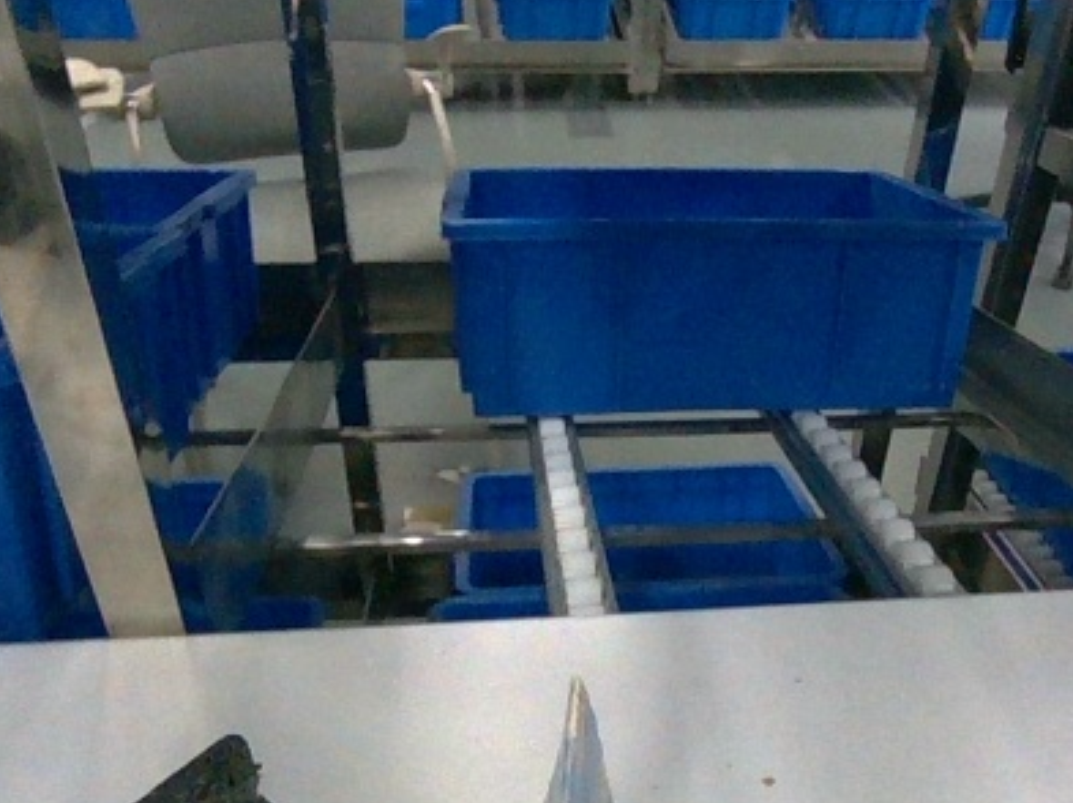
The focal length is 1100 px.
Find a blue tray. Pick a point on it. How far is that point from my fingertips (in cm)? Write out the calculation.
Where the fingertips would meet: pixel (722, 779), depth ≈ 10.1 cm
Blue tray: pixel (801, 301), depth ≈ 92.5 cm
Ahead = object depth − fingertip depth = 92.5 − 10.1 = 82.4 cm
Right of the fingertips ≈ 13.9 cm
Down from the fingertips ≈ -21.6 cm
Straight-line distance = √(ahead² + right² + down²) = √(82.4² + 13.9² + (-21.6)²) = 86.3 cm
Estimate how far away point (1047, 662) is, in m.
0.53
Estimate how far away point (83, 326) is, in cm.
42.5
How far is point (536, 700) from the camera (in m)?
0.50
